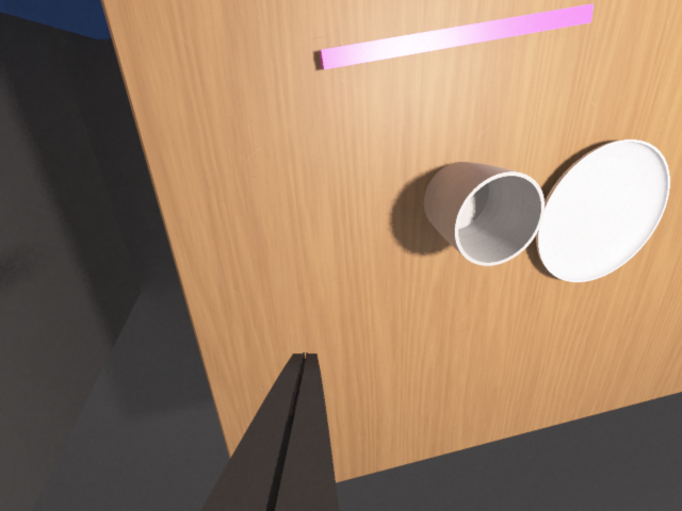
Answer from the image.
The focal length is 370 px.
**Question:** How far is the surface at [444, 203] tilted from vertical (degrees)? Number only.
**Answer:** 3

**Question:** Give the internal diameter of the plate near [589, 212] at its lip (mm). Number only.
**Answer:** 145

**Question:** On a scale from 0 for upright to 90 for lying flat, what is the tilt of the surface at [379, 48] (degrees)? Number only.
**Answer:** 90

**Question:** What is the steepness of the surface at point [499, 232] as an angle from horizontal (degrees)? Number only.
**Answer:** 86

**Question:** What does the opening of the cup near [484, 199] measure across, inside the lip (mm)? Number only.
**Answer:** 70

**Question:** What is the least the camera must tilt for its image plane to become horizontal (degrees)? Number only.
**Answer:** 28

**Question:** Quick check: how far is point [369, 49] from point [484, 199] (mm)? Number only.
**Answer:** 168

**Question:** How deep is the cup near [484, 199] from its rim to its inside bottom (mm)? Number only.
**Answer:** 63

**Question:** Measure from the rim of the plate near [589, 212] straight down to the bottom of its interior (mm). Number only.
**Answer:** 13

